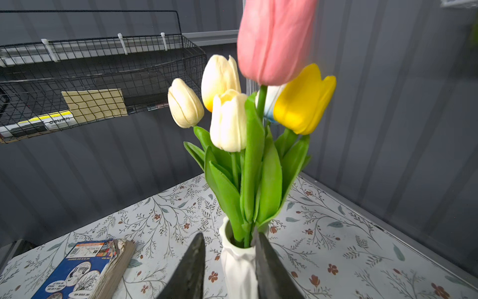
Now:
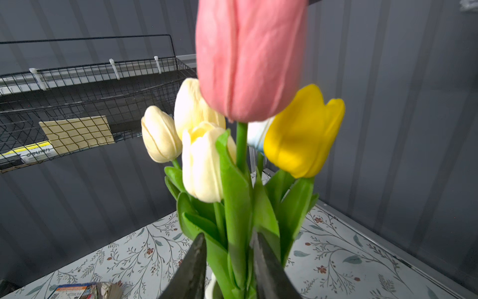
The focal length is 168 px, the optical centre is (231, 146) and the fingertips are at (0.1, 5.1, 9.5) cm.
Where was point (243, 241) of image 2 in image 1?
[254, 182]
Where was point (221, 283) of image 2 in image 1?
[232, 221]
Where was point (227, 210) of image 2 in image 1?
[247, 153]
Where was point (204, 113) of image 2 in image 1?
[227, 84]
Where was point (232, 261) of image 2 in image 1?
[244, 199]
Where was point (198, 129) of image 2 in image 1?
[225, 95]
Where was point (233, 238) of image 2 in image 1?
[248, 177]
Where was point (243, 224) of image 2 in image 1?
[257, 166]
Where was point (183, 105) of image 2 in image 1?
[210, 76]
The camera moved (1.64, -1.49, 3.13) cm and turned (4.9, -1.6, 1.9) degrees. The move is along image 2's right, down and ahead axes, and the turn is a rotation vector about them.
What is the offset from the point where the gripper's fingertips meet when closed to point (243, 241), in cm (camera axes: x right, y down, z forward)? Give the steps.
Match in image 1: (254, 182)
Lens distortion: small
Corrected for the turn = (254, 182) rotated by (-4.9, 1.6, -1.9) degrees = (261, 197)
Shift in y = 197 − 241 = -44 px
Pixels from centre = 197 − 146 = 51 px
Depth = (focal length × move down − pixels from centre × move ahead) ÷ shift = (168 × (-1.49) − 51 × 3.13) ÷ (-44) = (-250.32 − 159.63) ÷ (-44) = -409.95 ÷ (-44) = 9.3 cm
Right of the camera ≈ 0.7 cm
Down from the camera ≈ 5.0 cm
From the fingertips = (right, down, depth) − fingertips = (0.7, 5.0, 9.3) − (0.1, 5.1, 9.5) = (0.6, -0.1, -0.2) cm
Would the fingertips close on that exact spot? yes
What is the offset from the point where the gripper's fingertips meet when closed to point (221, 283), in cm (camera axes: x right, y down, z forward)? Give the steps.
Match in image 1: (232, 221)
Lens distortion: small
Corrected for the turn = (232, 221) rotated by (-4.9, 1.6, -1.9) degrees = (240, 239)
Shift in y = 239 − 283 = -44 px
Pixels from centre = 239 − 146 = 93 px
Depth = (focal length × move down − pixels from centre × move ahead) ÷ shift = (168 × (-1.49) − 93 × 3.13) ÷ (-44) = (-250.32 − 291.09) ÷ (-44) = -541.41 ÷ (-44) = 12.3 cm
Right of the camera ≈ -0.8 cm
Down from the camera ≈ 9.4 cm
From the fingertips = (right, down, depth) − fingertips = (-0.8, 9.4, 12.3) − (0.1, 5.1, 9.5) = (-0.9, 4.3, 2.8) cm
Would the fingertips close on that exact spot? no
